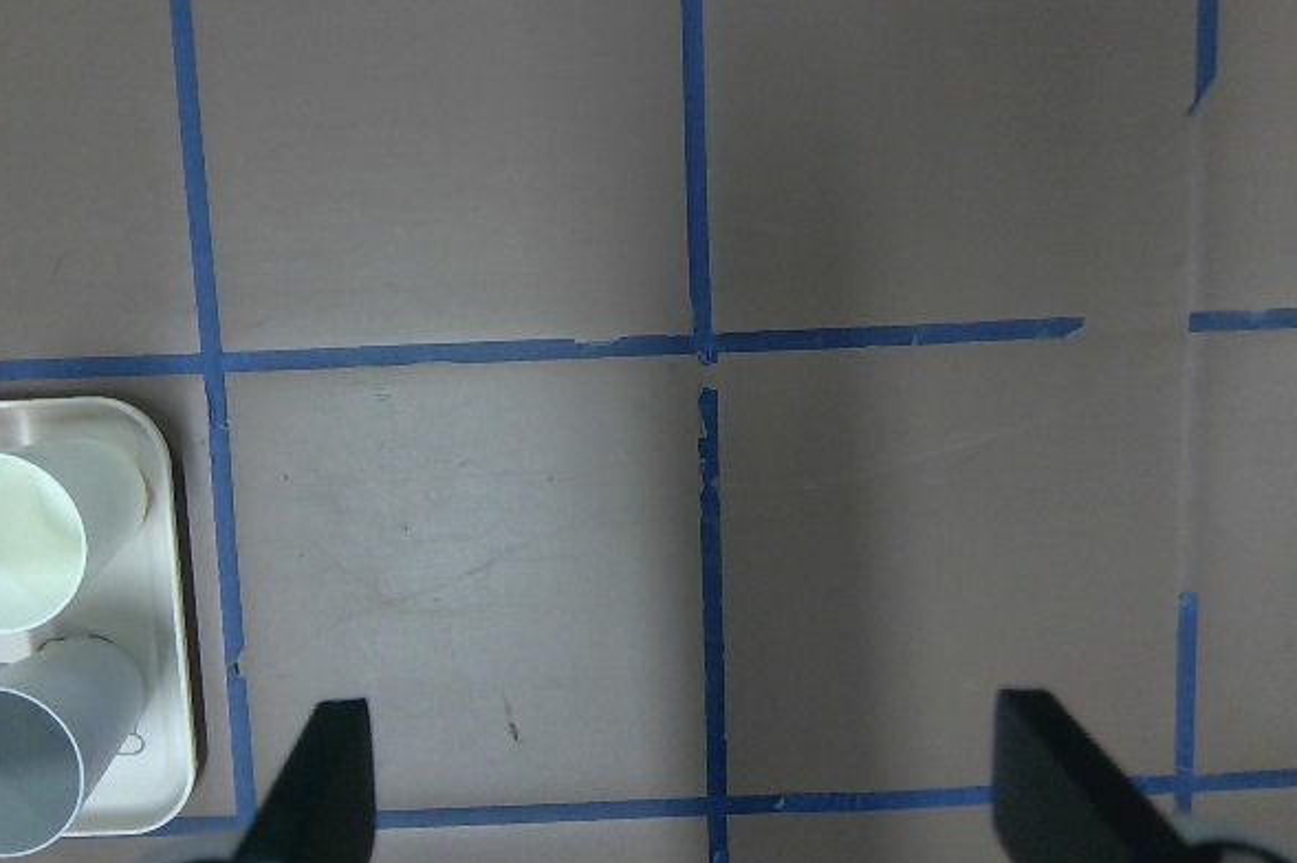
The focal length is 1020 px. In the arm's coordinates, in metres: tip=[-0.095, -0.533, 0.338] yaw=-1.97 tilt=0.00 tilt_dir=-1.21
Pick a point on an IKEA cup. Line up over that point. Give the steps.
IKEA cup: at (7, 531)
Where the gripper would land: (622, 394)
Offset right in the image: about -0.288 m
Offset up in the image: about -0.060 m
Image right, in the arm's axes = (cos(yaw), sin(yaw)) = (cos(-1.97), sin(-1.97)) = (-0.389, -0.921)
Image up, in the arm's axes = (-sin(yaw), cos(yaw)) = (0.921, -0.389)
Move = offset right * image right + offset up * image up = -0.288 * (-0.389, -0.921) + (-0.060) * (0.921, -0.389) = (0.057, 0.289) m
Target = tip + move = (-0.095, -0.533) + (0.057, 0.289) = (-0.038, -0.244) m
Length of the move = sqrt(0.057^2 + 0.289^2) = 0.295 m
Already lined up (within 0.02 m)? 0.295 >= 0.02, so no
